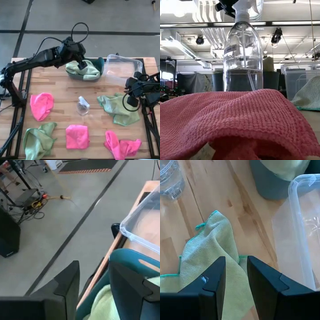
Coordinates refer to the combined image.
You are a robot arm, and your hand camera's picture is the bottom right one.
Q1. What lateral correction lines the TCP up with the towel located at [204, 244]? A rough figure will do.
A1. Left: 5 centimeters.

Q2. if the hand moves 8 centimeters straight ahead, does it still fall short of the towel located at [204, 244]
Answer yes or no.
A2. Yes.

